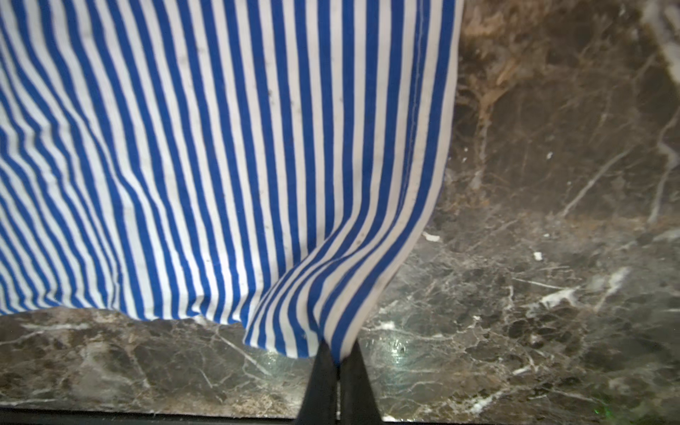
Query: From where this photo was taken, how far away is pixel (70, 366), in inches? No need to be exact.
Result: 7
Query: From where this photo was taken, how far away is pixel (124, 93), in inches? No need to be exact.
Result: 4
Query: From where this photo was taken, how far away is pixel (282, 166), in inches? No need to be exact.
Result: 4
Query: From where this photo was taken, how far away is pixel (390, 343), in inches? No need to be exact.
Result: 6
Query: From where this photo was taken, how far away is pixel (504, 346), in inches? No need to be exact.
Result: 6
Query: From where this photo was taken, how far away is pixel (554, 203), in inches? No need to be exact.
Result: 5
